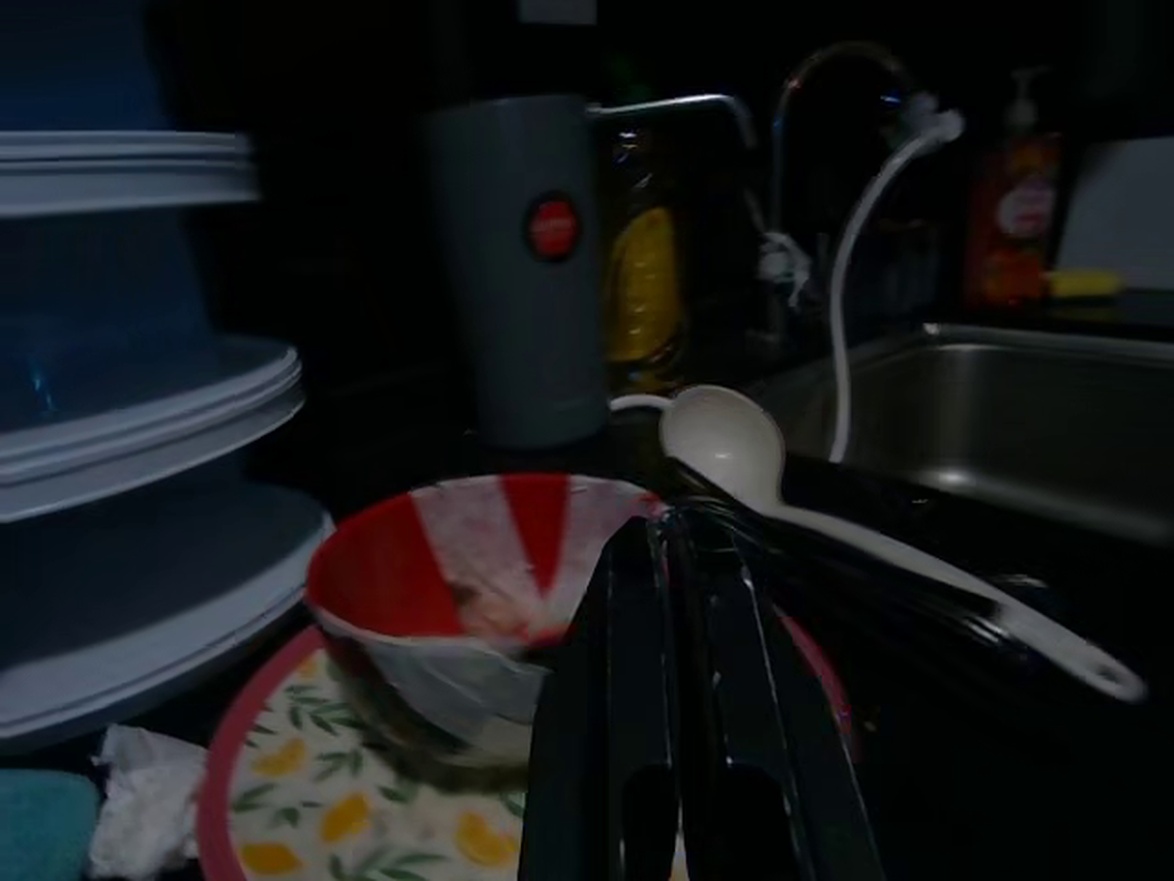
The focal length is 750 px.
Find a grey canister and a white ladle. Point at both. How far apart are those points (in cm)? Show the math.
Grey canister: at (510, 175), depth ≈ 47.7 cm
White ladle: at (716, 430), depth ≈ 44.5 cm
Difference across the image ≈ 20.6 cm
Depth difference = 47.7 - 44.5 = 3.2 cm
Distance = √(difference across the image² + depth difference²) = √(20.6² + 3.2²) = 20.8 cm
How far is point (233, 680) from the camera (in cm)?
31.3
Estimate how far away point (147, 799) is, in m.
0.236
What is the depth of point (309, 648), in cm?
30.0
